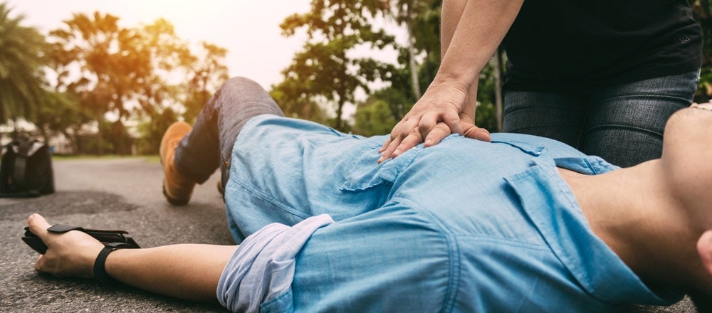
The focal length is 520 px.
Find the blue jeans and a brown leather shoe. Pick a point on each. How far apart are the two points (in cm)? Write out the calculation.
Blue jeans: at (604, 116), depth ≈ 100.8 cm
Brown leather shoe: at (170, 172), depth ≈ 149.6 cm
Difference across the image ≈ 101.9 cm
Depth difference = 149.6 − 100.8 = 48.8 cm
Straight-line distance = √(difference across the image² + depth difference²) = √(101.9² + 48.8²) = 113.0 cm
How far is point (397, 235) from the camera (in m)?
0.624
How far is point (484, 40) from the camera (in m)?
0.887
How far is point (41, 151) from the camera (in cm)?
201.2
